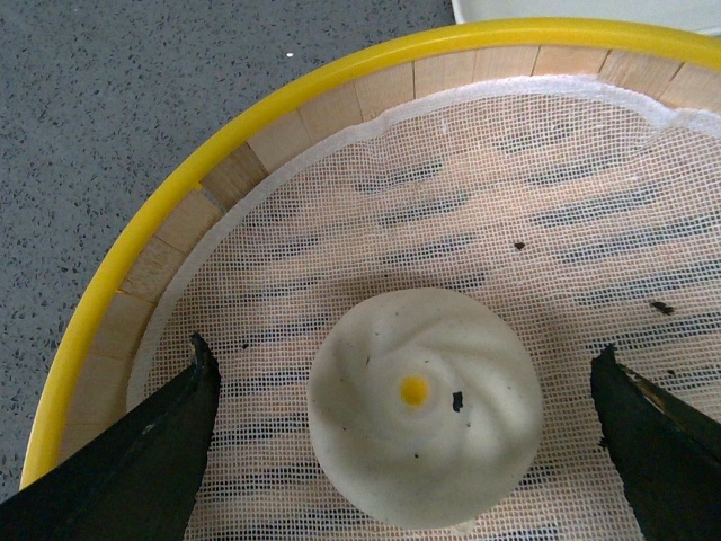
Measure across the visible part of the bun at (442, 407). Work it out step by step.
Real size ≈ 5.4 cm
Opposite edges: (308, 417), (542, 400)
Size in the image = √((542 − 308)² + (417 − 400)²) = 235 px
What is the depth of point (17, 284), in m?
0.193
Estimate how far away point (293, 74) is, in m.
0.205
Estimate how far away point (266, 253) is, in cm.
14.4
